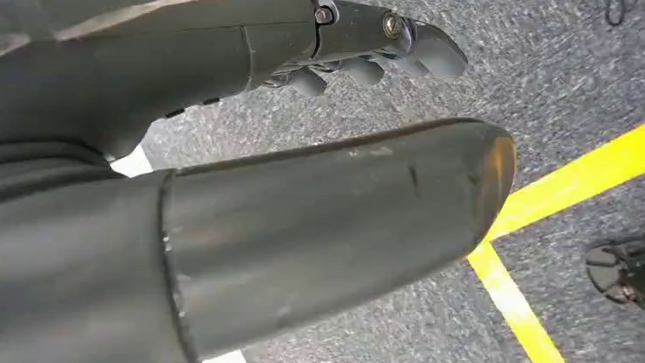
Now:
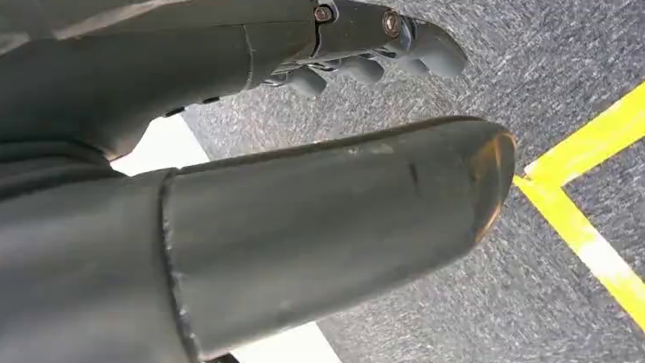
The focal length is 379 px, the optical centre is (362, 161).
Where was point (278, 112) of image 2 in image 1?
[230, 122]
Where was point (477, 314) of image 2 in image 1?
[399, 348]
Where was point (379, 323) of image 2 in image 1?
[302, 346]
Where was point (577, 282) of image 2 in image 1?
[493, 328]
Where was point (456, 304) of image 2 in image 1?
[380, 335]
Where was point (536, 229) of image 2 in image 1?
[463, 276]
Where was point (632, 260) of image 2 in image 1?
[540, 315]
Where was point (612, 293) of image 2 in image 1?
[520, 341]
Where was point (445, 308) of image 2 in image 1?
[369, 338]
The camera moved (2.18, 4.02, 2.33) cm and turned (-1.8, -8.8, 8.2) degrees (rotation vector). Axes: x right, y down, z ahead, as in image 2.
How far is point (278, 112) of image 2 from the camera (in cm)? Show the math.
Match in image 1: (230, 122)
Lens distortion: small
Without the rotation = (230, 122) rotated by (1.8, 8.8, -8.2) degrees = (287, 126)
Shift in y = 126 - 112 = 14 px
Pixels from centre = 126 - 161 = -35 px
Depth = (focal length * move down - pixels from centre * move ahead) / shift = (379 * 4.02 - (-35) * 2.33) / 14 = (1523.58 - (-81.55)) / 14 = 1605.13 / 14 = 114.7 cm
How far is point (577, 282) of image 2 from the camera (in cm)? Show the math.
Match in image 1: (493, 328)
Lens distortion: small
Without the rotation = (493, 328) rotated by (1.8, 8.8, -8.2) degrees = (584, 300)
Shift in y = 300 - 282 = 18 px
Pixels from centre = 300 - 161 = 139 px
Depth = (focal length * move down - pixels from centre * move ahead) / shift = (379 * 4.02 - 139 * 2.33) / 18 = (1523.58 - 323.87) / 18 = 1199.71 / 18 = 66.7 cm
